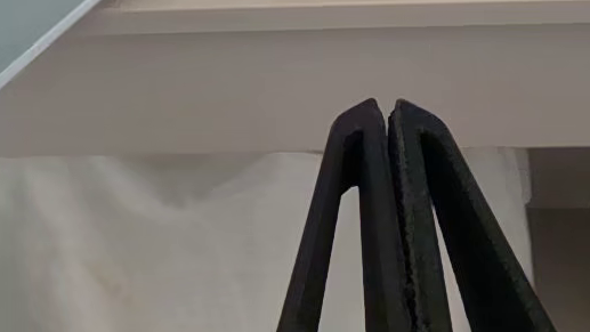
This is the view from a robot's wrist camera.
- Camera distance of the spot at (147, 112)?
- About 424 millimeters from the camera.
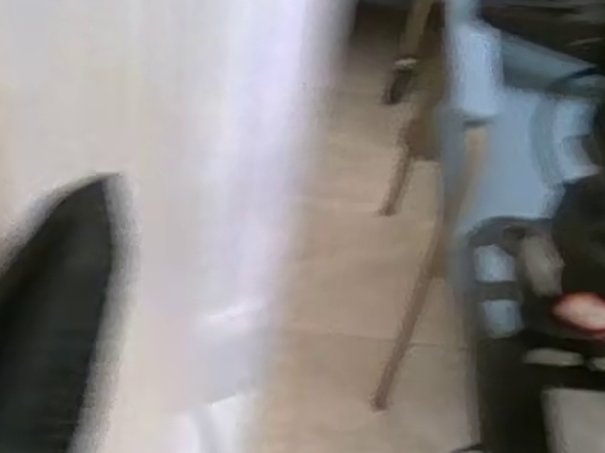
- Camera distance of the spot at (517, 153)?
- About 1290 millimeters from the camera.
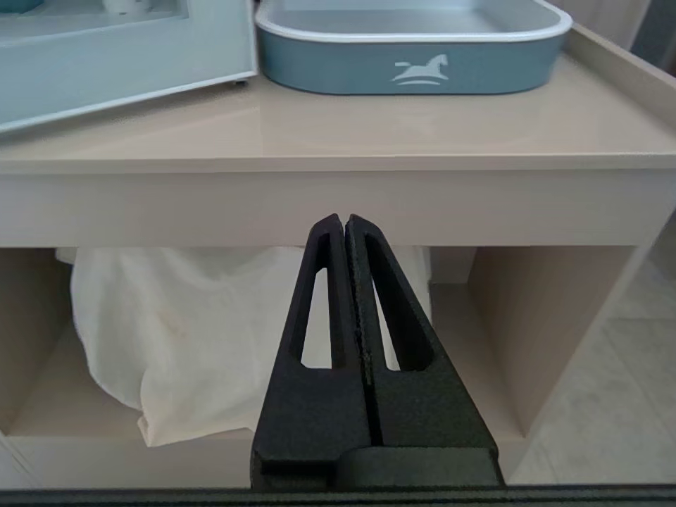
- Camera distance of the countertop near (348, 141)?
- About 393 millimeters from the camera.
